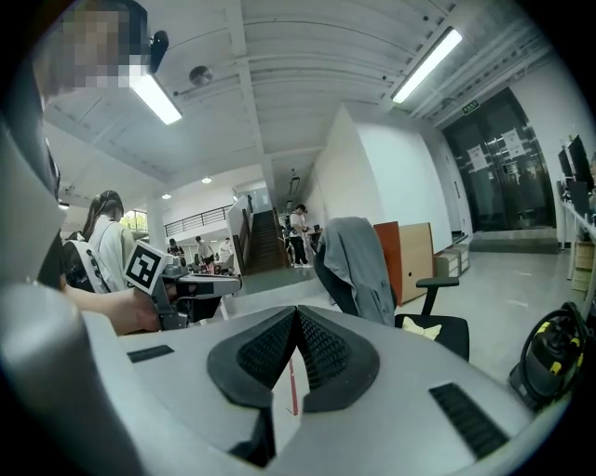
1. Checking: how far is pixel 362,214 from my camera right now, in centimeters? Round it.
Approx. 200 centimeters
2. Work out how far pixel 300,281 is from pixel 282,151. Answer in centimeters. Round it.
Approx. 252 centimeters
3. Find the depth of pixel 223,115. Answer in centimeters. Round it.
Approx. 142 centimeters
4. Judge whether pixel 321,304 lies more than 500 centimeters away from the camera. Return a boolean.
False
